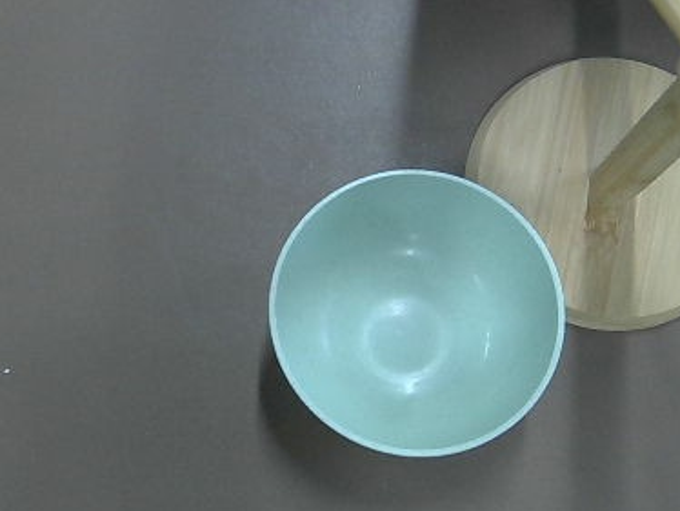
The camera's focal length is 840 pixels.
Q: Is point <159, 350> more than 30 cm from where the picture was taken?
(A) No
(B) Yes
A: (B) Yes
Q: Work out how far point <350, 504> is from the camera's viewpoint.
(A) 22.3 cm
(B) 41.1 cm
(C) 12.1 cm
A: (B) 41.1 cm
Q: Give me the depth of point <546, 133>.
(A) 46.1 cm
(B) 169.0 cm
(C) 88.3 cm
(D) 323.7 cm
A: (A) 46.1 cm
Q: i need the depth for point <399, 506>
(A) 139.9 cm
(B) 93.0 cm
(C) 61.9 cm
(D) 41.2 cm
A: (D) 41.2 cm
